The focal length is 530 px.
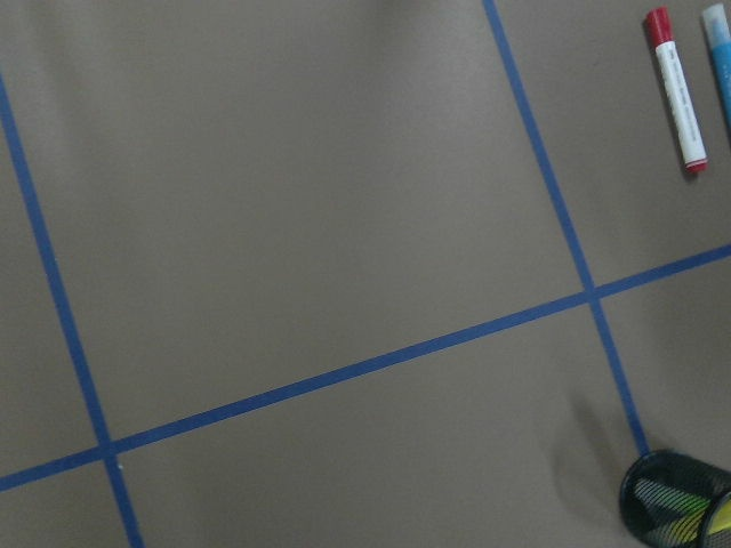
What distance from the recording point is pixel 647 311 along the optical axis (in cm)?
44.0

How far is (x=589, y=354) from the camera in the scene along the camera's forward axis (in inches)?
17.07

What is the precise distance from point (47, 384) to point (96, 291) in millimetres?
77

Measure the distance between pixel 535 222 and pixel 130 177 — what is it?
1.061ft

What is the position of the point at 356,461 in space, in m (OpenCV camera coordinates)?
(-0.007, 0.144, 0.412)

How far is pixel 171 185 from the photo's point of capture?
412 mm

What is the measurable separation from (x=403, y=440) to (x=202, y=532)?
16.6 cm

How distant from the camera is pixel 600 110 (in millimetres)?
449

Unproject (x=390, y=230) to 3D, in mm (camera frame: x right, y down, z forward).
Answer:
(20, -37, 425)

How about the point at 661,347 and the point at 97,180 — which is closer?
the point at 97,180

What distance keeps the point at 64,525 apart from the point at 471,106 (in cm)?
45.1

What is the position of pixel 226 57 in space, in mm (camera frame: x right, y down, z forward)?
(-110, -174, 422)

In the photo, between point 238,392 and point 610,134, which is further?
point 610,134

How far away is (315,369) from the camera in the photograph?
0.413 metres

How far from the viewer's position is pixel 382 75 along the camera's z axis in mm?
432

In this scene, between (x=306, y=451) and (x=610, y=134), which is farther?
(x=610, y=134)

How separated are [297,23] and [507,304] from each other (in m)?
0.284

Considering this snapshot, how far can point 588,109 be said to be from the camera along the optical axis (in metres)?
0.448

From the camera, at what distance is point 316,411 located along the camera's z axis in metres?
0.411

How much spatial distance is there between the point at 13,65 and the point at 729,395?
63.4 centimetres

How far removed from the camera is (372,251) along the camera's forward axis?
1.387ft
